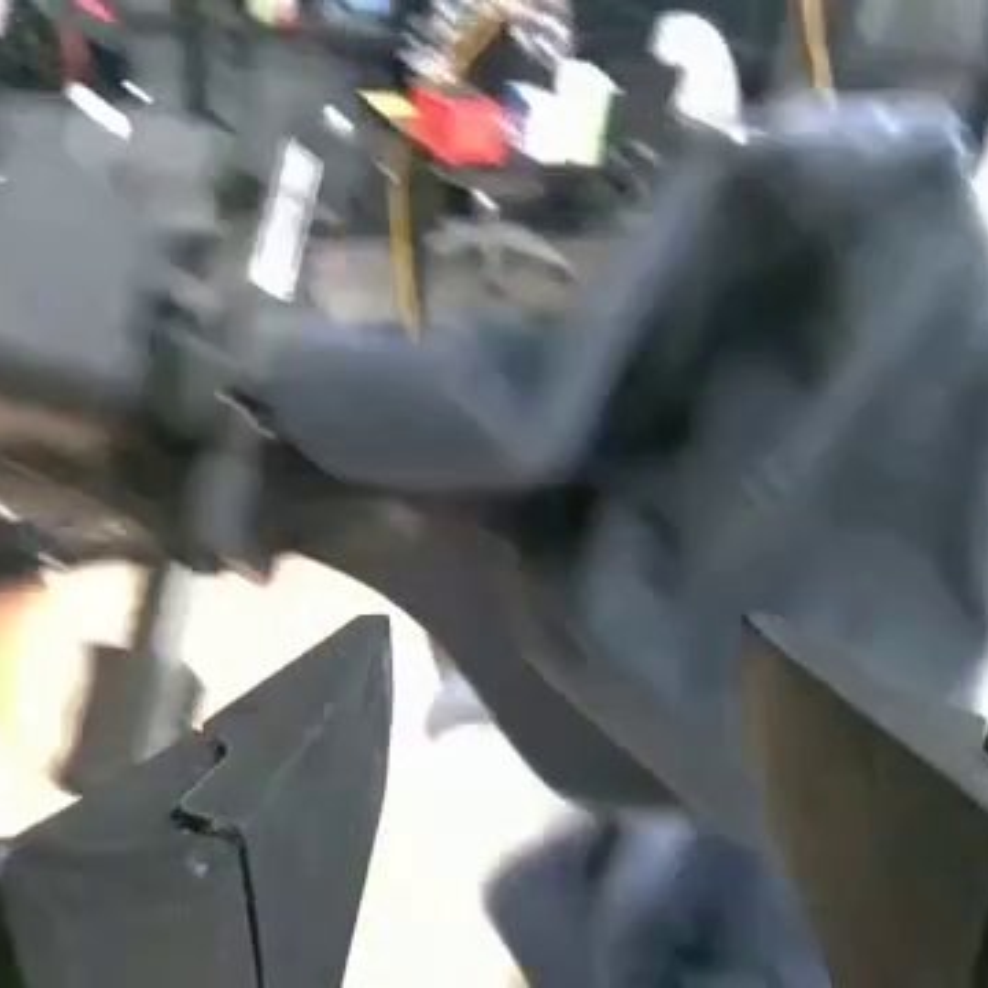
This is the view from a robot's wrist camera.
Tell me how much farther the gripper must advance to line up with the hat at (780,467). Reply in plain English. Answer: The fingertips would draw level with the hat at (780,467) after a forward move of 9.0cm.
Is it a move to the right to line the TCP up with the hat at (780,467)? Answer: Yep.
